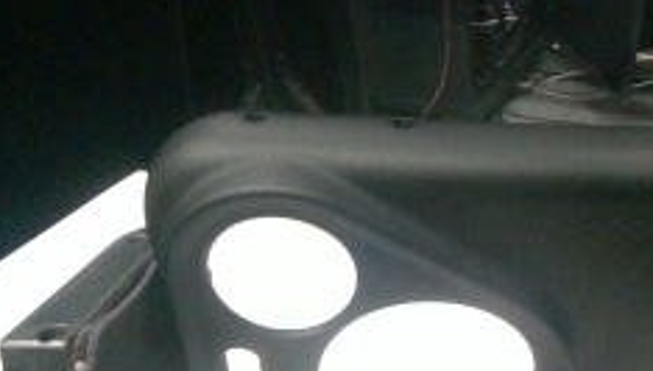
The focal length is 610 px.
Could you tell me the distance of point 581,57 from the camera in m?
1.806

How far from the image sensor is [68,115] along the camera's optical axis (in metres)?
1.297

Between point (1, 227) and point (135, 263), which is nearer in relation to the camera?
point (135, 263)

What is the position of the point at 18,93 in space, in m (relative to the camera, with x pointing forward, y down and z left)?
(1.191, -0.170, 0.571)

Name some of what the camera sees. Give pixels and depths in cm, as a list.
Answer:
- black phone case (486,207): 7.0 cm

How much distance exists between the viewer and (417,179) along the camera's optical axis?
2.74 inches

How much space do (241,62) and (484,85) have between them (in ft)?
2.269

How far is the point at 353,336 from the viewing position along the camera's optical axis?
78 mm

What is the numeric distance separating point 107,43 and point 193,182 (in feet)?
4.532

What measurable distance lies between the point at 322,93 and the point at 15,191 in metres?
0.800

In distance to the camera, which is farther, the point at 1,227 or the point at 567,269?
the point at 1,227

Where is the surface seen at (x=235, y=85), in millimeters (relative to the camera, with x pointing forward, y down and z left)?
(1679, -268, 239)

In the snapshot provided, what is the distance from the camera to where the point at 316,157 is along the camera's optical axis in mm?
71

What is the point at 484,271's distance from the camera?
0.237ft

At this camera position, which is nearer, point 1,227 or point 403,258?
point 403,258

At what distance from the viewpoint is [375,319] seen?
0.252 feet

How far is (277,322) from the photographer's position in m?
0.079

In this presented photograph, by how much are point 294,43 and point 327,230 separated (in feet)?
5.346
